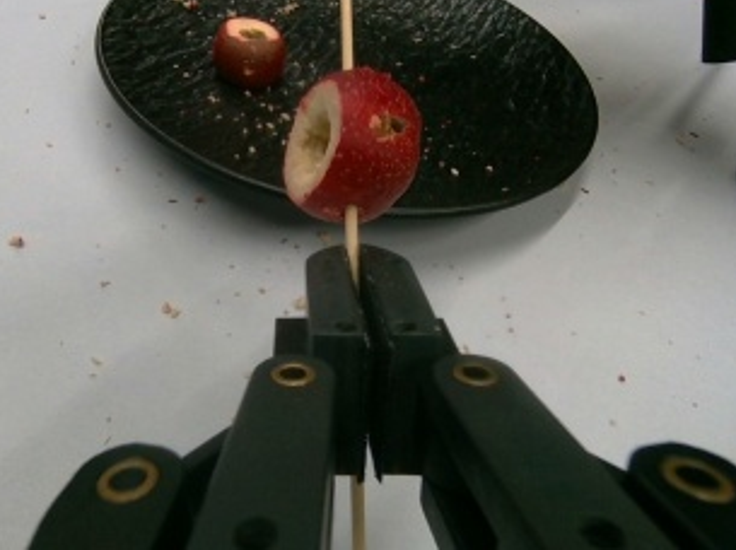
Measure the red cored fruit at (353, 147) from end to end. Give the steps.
Real size ~ 2.6 cm
Edges: (336, 219), (373, 70)
Size in the image = sqrt((373 - 336)**2 + (219 - 70)**2) = 154 px
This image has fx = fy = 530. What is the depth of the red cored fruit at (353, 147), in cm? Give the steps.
Depth = focal length * real size / size in the image = 530 * 2.6 / 154 = 8.9 cm
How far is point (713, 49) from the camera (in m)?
0.207
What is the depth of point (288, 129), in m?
0.198
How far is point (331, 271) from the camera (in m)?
0.095
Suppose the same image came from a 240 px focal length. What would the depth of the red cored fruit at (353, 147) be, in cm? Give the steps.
Depth = focal length * real size / size in the image = 240 * 2.6 / 154 = 4.1 cm
